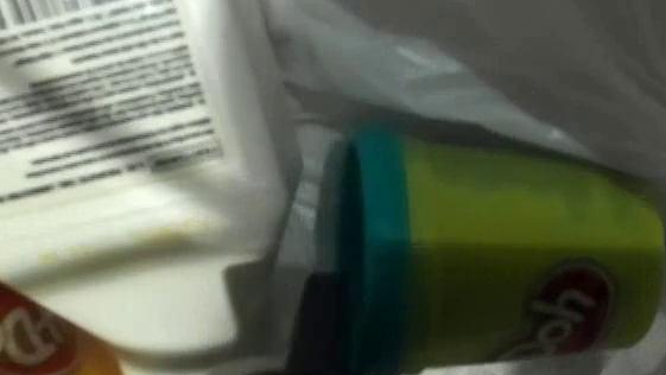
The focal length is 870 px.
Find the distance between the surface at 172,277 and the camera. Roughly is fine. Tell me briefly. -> It's roughly 157 millimeters from the lens.
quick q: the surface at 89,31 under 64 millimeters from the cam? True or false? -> false
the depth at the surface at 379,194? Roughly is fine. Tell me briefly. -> I'd estimate 148 millimeters.
